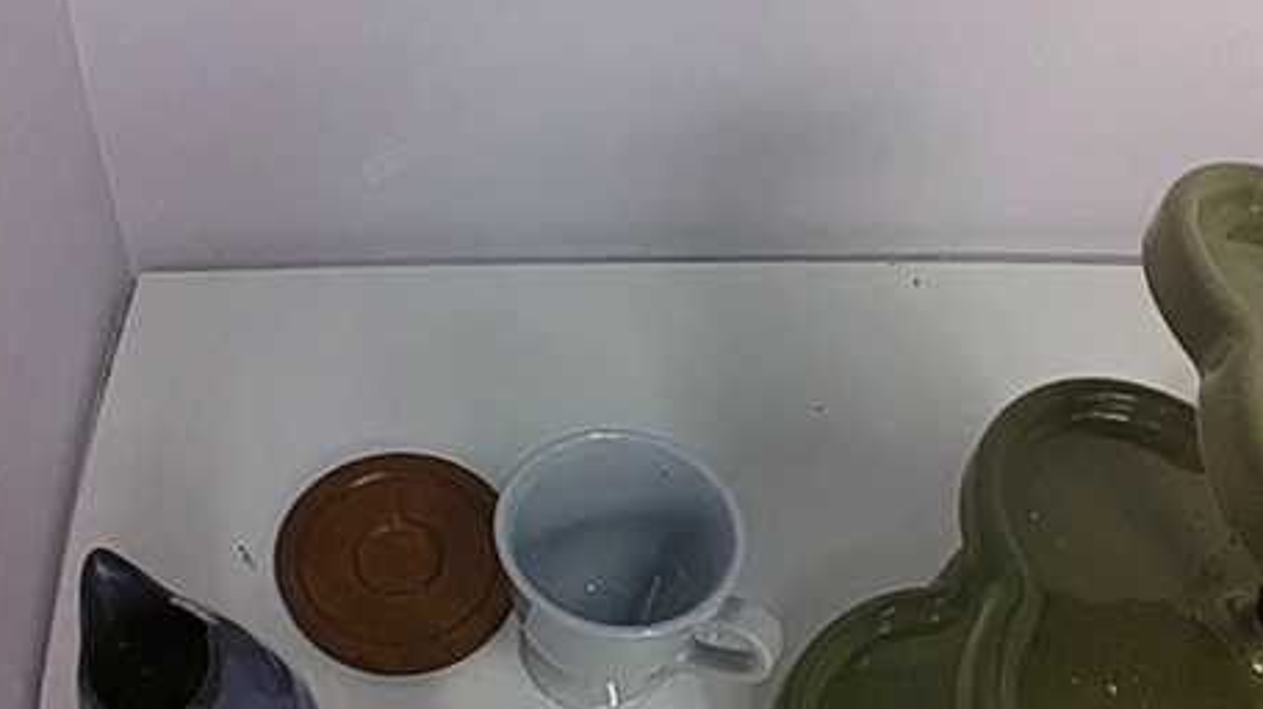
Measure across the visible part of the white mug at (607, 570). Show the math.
True span ≈ 8.1 cm
Endpoints: (513, 592), (743, 539)
Span in the image = √((743 - 513)² + (592 - 539)²) = 236 px
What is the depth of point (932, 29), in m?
0.511
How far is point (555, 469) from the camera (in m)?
0.339
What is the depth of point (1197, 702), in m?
0.256
